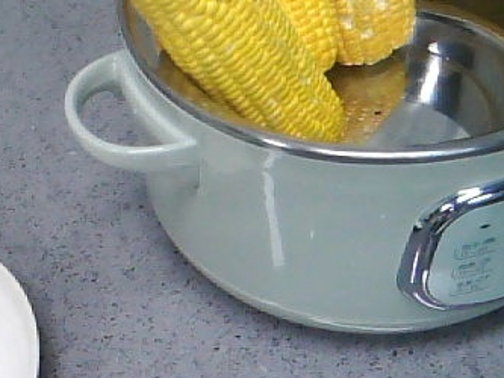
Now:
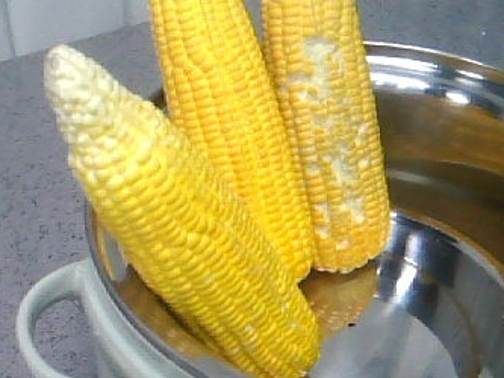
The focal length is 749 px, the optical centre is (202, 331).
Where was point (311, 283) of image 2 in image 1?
[339, 78]
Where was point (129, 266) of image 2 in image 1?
[162, 51]
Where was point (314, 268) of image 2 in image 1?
[340, 61]
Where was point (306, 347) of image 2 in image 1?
[329, 123]
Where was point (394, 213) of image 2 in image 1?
[418, 10]
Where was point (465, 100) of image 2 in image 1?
out of view
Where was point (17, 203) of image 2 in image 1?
[63, 40]
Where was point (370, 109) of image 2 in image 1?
out of view
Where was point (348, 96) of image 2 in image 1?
out of view
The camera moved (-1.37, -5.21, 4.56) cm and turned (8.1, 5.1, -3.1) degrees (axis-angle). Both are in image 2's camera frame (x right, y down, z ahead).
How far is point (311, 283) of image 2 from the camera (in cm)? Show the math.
Same point in image 1: (339, 78)
Lens distortion: small
Corrected for the turn = (339, 78) rotated by (-8.1, -5.1, 3.1) degrees = (277, 199)
Shift in y = 199 − 283 = -84 px
Pixels from centre = 199 − 331 = -132 px
Depth = (focal length × move down − pixels from centre × move ahead) ÷ shift = (749 × (-5.21) − (-132) × 4.56) ÷ (-84) = (-3902.29 − (-601.92)) ÷ (-84) = -3300.37 ÷ (-84) = 39.3 cm
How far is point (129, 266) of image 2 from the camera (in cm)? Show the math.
Same point in image 1: (162, 51)
Lens distortion: small
Corrected for the turn = (162, 51) rotated by (-8.1, -5.1, 3.1) degrees = (110, 161)
Shift in y = 161 − 266 = -105 px
Pixels from centre = 161 − 331 = -170 px
Depth = (focal length × move down − pixels from centre × move ahead) ÷ shift = (749 × (-5.21) − (-170) × 4.56) ÷ (-105) = (-3902.29 − (-775.2)) ÷ (-105) = -3127.09 ÷ (-105) = 29.8 cm
